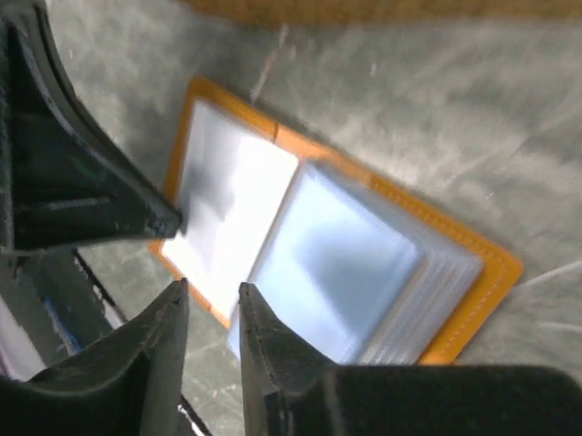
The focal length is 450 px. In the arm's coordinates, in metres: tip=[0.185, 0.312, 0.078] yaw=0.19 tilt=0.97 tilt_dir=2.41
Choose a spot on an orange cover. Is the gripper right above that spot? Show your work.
Orange cover: pixel (502, 267)
Spot straight below the gripper: (283, 269)
Offset right in the image ≈ 0.073 m
Offset up in the image ≈ 0.008 m
Image right, in the arm's axes = (cos(yaw), sin(yaw)) = (cos(0.19), sin(0.19)) = (0.982, 0.189)
Image up, in the arm's axes = (-sin(yaw), cos(yaw)) = (-0.189, 0.982)
Move = offset right × image right + offset up × image up = 0.073 × (0.982, 0.189) + 0.008 × (-0.189, 0.982) = (0.070, 0.022) m
Goal = tip + move = (0.185, 0.312) + (0.070, 0.022) = (0.255, 0.334) m
Length of the move = √(0.070² + 0.022²) = 0.073 m
Lined up (within 0.02 m)? 0.073 ≥ 0.02, so no
